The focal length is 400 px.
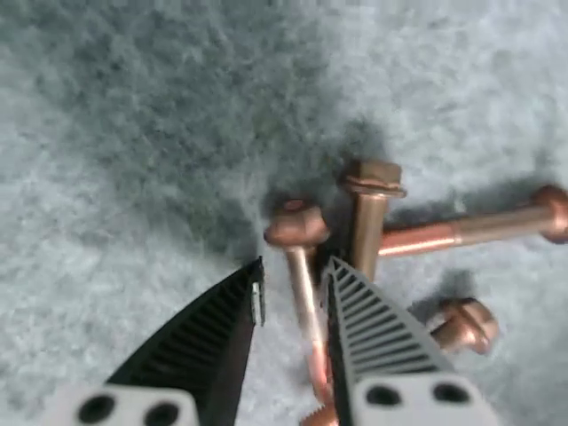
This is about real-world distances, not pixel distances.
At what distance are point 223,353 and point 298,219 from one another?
39 millimetres

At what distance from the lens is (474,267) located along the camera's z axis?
0.130 m

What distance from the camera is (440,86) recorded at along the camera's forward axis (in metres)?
0.112

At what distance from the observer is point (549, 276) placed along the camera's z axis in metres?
0.136

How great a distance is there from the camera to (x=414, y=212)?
121 mm

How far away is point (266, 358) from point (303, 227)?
4.6 cm

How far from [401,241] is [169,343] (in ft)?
0.227

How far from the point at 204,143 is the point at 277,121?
0.020 meters

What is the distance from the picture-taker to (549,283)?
0.449 ft

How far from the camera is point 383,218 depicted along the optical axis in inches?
4.70

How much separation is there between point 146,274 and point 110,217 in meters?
0.018

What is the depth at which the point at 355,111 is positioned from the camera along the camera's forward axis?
0.359 ft

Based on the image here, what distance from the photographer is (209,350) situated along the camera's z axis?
0.304ft

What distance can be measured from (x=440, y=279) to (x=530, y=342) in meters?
0.047

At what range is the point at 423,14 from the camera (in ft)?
0.348

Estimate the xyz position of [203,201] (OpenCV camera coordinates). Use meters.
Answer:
(-0.022, -0.003, 0.108)

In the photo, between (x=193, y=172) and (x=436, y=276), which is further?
(x=436, y=276)

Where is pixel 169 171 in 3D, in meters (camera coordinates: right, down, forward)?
(-0.030, -0.011, 0.105)

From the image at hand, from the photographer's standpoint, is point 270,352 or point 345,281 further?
point 270,352

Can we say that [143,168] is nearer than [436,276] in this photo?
Yes

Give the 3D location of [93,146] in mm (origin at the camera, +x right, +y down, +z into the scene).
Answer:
(-47, -16, 100)
